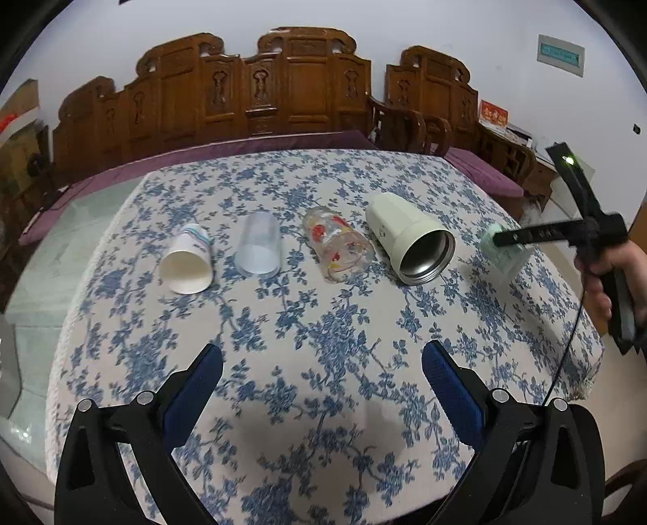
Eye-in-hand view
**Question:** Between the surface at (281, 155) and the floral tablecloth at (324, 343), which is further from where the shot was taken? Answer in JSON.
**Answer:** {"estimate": "surface at (281, 155)"}

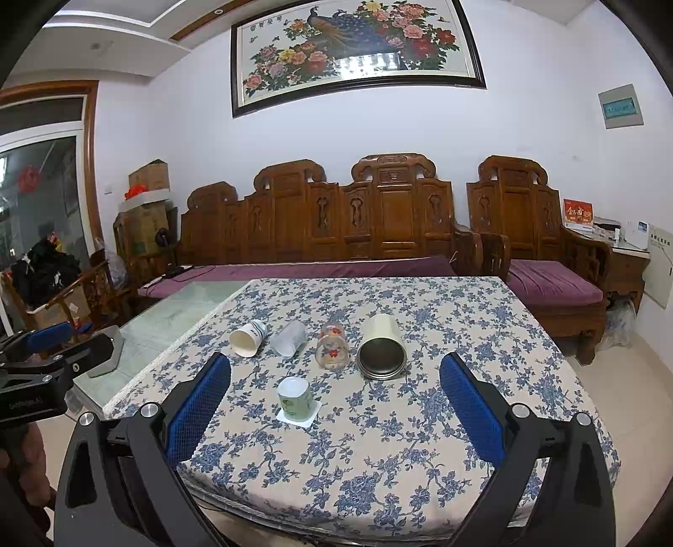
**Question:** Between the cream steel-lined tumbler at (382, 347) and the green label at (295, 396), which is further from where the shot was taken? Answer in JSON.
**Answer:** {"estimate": "cream steel-lined tumbler"}

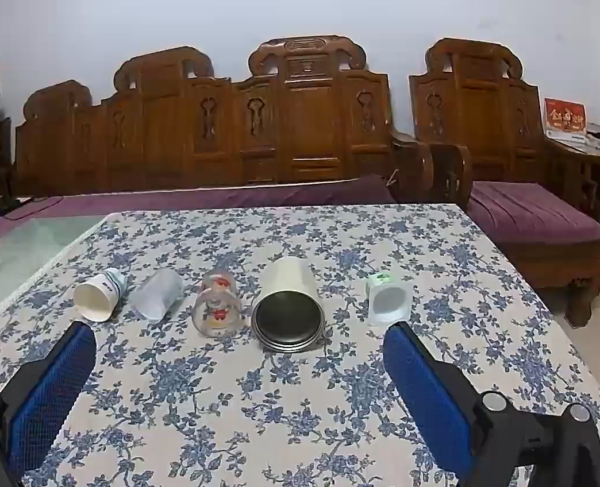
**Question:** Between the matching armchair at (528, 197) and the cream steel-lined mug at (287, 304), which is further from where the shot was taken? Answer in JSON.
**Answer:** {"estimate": "matching armchair"}

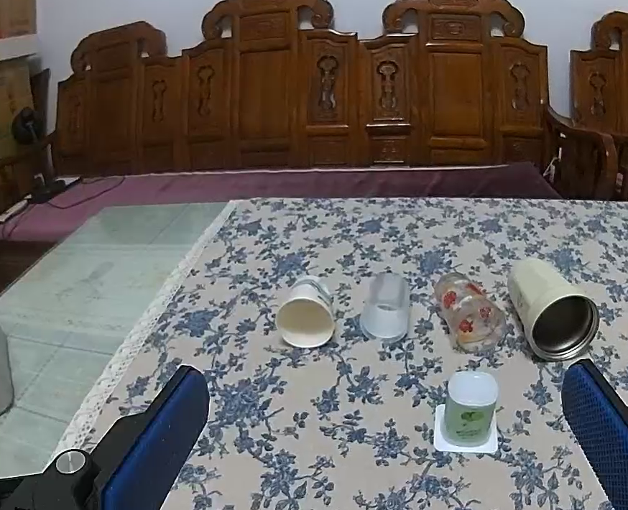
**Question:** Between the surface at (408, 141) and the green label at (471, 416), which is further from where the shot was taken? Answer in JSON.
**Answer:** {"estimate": "surface at (408, 141)"}

